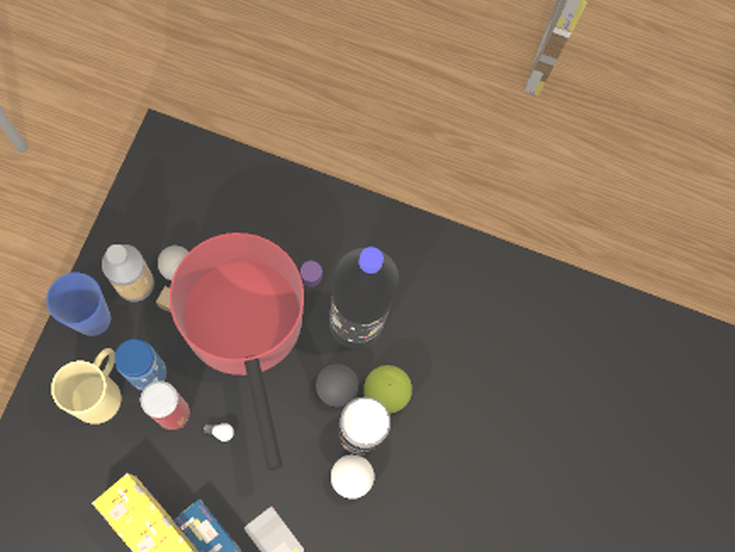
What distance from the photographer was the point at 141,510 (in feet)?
3.767

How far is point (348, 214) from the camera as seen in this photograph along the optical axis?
1397mm

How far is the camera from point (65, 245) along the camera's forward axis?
2.045m

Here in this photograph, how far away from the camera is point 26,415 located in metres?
1.247

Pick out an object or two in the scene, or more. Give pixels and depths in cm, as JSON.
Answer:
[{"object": "card", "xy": [274, 539], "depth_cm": 121.5}, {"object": "pot", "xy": [240, 313], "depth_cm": 132.3}, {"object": "can", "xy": [364, 425], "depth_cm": 117.4}]

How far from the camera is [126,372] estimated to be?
1163 mm

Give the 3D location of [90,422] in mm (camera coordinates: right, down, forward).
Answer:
(-428, 225, 1233)

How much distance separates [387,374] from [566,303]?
0.345m

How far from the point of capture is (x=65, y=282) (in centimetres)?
122.3

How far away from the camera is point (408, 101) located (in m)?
2.248

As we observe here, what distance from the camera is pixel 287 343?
1240mm

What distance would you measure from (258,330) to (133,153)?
377 millimetres

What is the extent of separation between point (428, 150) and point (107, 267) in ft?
3.847

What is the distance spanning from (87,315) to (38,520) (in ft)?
1.080

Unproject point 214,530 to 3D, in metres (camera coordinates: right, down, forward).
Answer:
(-0.228, 0.379, 1.176)
